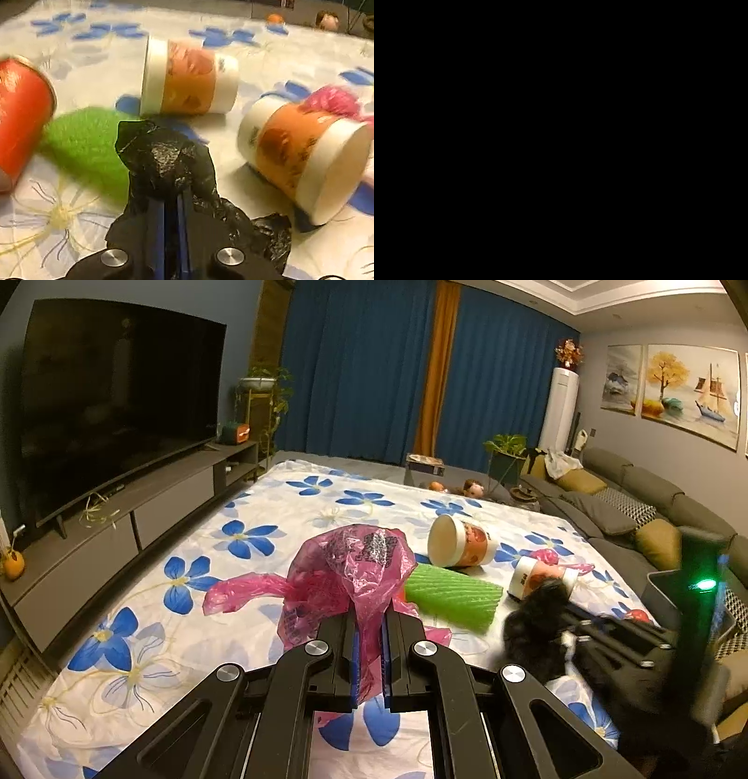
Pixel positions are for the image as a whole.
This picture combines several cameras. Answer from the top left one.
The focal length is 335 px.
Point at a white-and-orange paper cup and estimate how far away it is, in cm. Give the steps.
Location: (190, 83)
Endpoints: (144, 76), (238, 86)
Span in pixels = √((238 - 144)² + (86 - 76)²) = 95 px
Real span ≈ 8.2 cm
Distance = focal length × real span / span in pixels = 335 × 8.2 / 95 = 28.9 cm
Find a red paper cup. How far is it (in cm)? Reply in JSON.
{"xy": [4, 126], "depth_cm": 20.9}
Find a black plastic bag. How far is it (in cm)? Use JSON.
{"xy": [171, 159], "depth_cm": 11.1}
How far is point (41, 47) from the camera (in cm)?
45.7
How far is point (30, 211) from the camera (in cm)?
21.2
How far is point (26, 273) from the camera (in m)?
0.170
